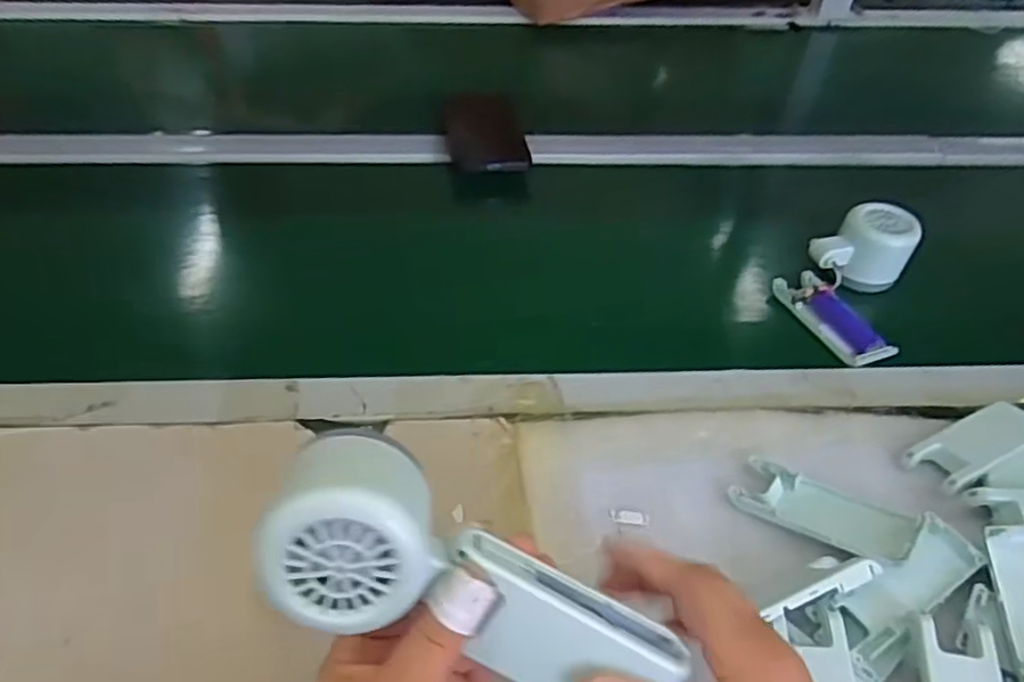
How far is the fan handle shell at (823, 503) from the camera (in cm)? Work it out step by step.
Endpoints: (728, 486), (905, 556)
Physical span ≈ 11.6 cm
Span in the image = √((905 - 728)² + (556 - 486)²) = 190 px
Focal length ≈ 720 px
Distance from the camera = focal length × physical span / span in the image = 720 × 11.6 / 190 = 44.0 cm
